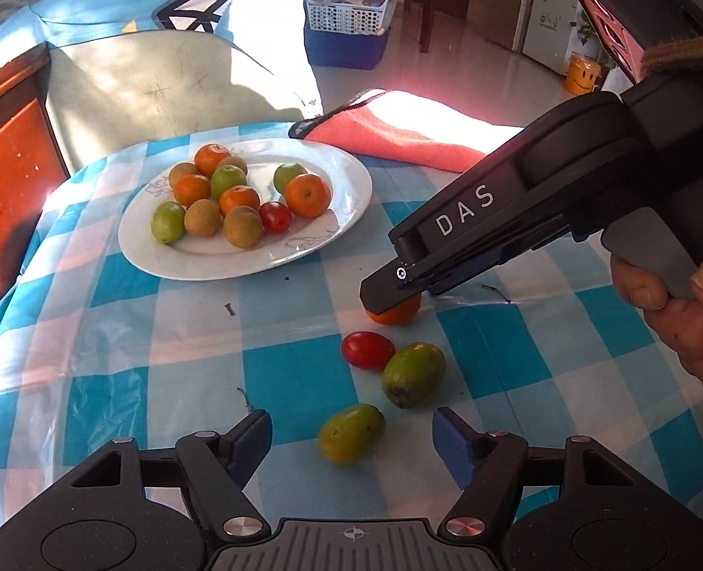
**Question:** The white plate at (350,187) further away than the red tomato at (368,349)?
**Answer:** Yes

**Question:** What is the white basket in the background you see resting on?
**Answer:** A dark blue container

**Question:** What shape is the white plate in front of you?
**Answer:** The white plate is oval.

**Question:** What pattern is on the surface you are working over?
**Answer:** Blue and white checks

